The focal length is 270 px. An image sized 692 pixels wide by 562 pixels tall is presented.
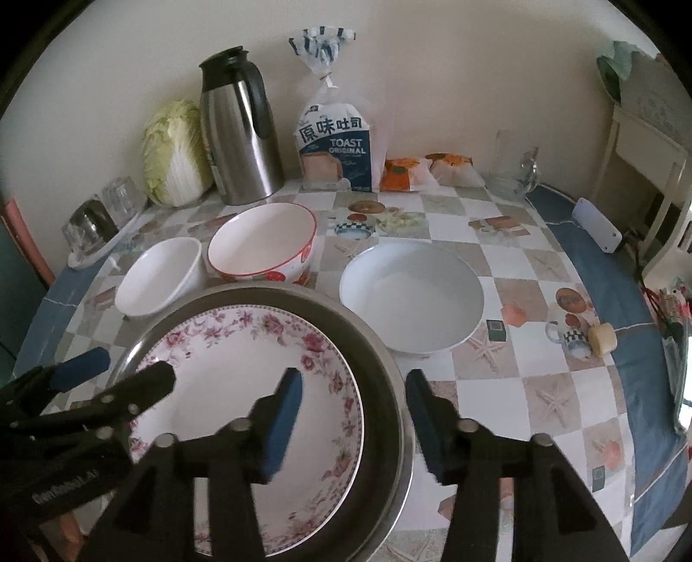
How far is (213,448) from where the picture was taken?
6.5cm

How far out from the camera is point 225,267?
247mm

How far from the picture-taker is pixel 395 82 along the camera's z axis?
34.0cm

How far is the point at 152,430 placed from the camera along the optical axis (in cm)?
14.4

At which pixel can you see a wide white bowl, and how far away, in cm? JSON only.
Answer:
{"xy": [411, 294], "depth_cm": 23.3}

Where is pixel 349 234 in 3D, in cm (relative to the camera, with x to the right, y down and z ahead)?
(-0.2, -9.0, 33.4)

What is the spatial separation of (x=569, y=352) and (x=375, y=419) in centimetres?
23.0

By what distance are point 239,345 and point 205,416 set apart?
6.5cm

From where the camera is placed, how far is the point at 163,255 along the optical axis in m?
0.262

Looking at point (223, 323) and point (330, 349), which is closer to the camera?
point (330, 349)

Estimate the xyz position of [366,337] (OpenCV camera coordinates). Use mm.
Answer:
(10, 22, 174)

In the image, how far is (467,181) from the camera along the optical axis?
0.406m

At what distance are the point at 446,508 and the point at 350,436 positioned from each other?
0.103 metres

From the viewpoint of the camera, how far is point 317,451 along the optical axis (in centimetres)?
14.9

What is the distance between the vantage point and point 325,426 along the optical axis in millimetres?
158

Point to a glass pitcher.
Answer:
(515, 169)

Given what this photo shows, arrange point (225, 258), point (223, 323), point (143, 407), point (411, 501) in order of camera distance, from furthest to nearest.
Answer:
point (225, 258) > point (223, 323) > point (411, 501) > point (143, 407)

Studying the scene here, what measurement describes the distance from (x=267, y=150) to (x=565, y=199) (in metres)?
0.600

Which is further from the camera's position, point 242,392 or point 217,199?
point 217,199
